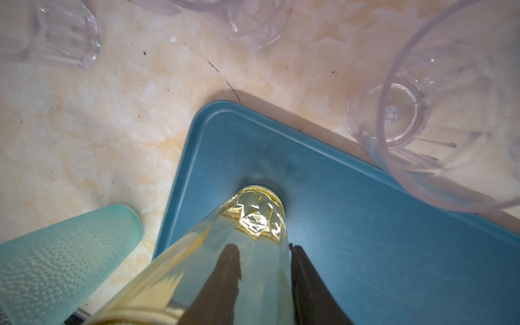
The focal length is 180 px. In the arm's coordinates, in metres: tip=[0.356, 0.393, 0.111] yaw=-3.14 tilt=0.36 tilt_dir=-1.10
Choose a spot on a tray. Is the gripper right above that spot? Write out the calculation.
Tray: pixel (412, 263)
Where the gripper would land: (276, 203)
Error right in the picture ≈ 0.131 m
Error up in the picture ≈ -0.052 m
Picture right, in the arm's axes = (cos(yaw), sin(yaw)) = (cos(-3.14), sin(-3.14)) = (-1.000, -0.002)
Picture up, in the arm's axes = (-sin(yaw), cos(yaw)) = (0.002, -1.000)
Move = error right · picture right + error up · picture up = 0.131 · (-1.000, -0.002) + (-0.052) · (0.002, -1.000) = (-0.131, 0.052) m
Goal = tip + move = (0.356, 0.393) + (-0.131, 0.052) = (0.225, 0.445) m
Length of the move = √((-0.131)² + 0.052²) = 0.141 m
Lined up (within 0.02 m)? 0.141 ≥ 0.02, so no
